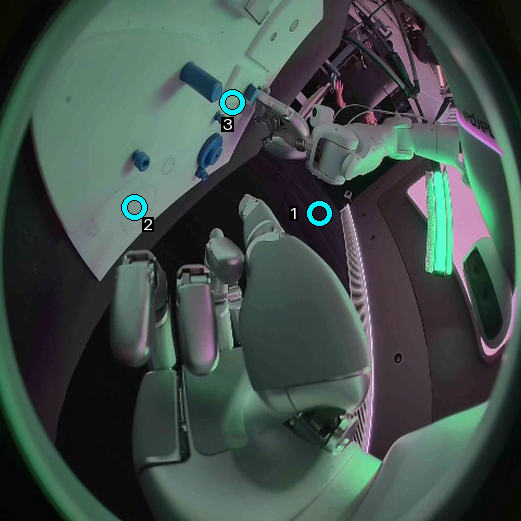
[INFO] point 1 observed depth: 202 cm
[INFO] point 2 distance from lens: 15 cm
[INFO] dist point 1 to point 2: 223 cm
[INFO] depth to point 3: 18 cm
